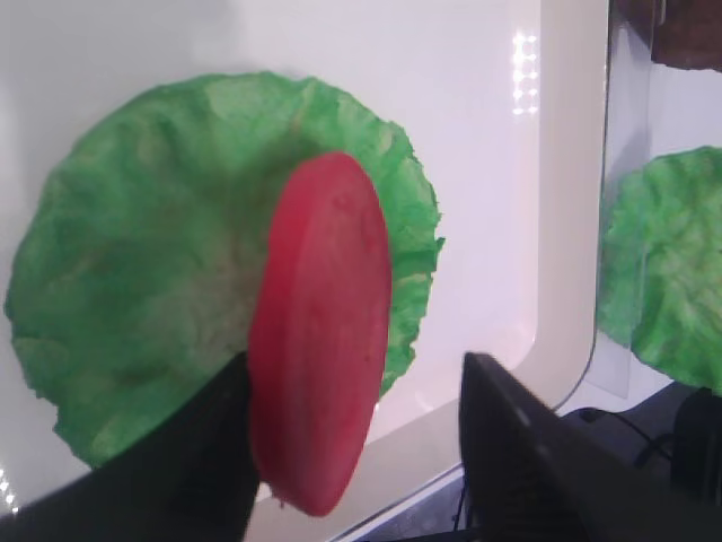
The vector from the surface at <279, 405> to the surface at <241, 429> has a length of 0.01 meters.
Looking through the camera, the surface at <246, 272> is about 0.15 meters away.
The range offset of the surface at <556, 229> beyond the surface at <279, 405> is 0.13 meters.
The depth at the surface at <1, 383> is 0.14 meters.
The depth of the surface at <8, 19> minus the depth of the surface at <241, 429> comes out to 0.03 meters.
Relative to the camera, the surface at <288, 433> sits at a depth of 0.11 meters.
Straight-line distance, the surface at <246, 272> to the surface at <556, 229>: 0.15 meters.
